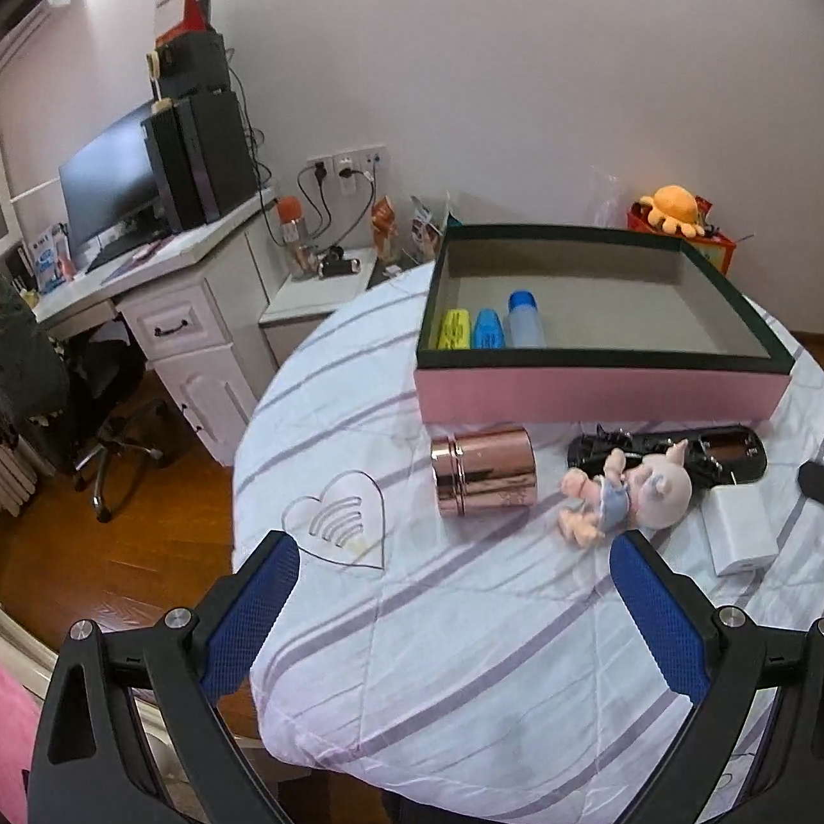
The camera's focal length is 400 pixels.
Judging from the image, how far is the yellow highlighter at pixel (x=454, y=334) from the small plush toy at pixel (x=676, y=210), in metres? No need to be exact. 1.05 m
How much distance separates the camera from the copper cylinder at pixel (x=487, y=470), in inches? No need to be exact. 8 in
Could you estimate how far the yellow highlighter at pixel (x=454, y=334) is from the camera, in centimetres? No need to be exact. 32 cm
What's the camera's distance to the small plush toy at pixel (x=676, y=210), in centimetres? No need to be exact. 91 cm
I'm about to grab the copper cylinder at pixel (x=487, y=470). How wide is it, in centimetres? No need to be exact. 5 cm
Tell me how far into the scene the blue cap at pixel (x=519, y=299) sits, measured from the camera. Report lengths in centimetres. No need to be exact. 33 cm
